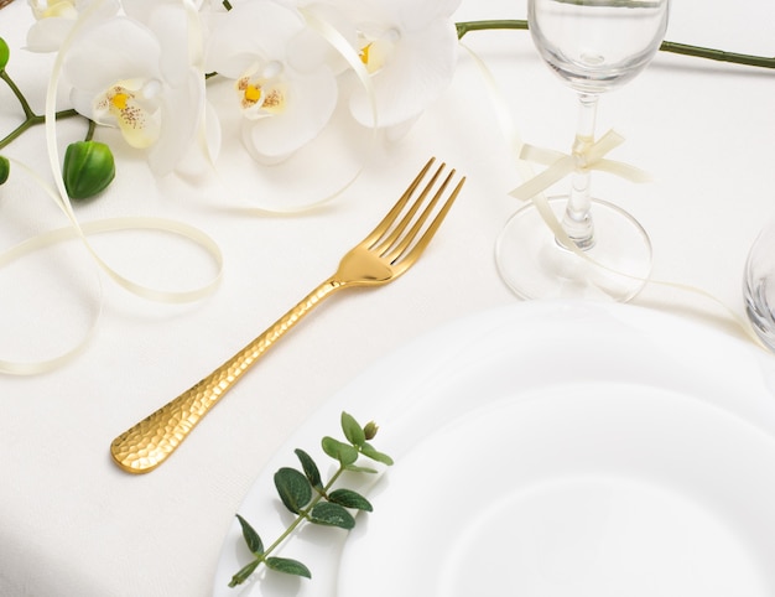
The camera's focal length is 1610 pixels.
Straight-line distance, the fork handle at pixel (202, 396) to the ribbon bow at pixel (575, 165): 0.191 m.
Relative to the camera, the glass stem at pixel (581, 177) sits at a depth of 0.708 m.
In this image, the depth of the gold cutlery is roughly 0.709 m.
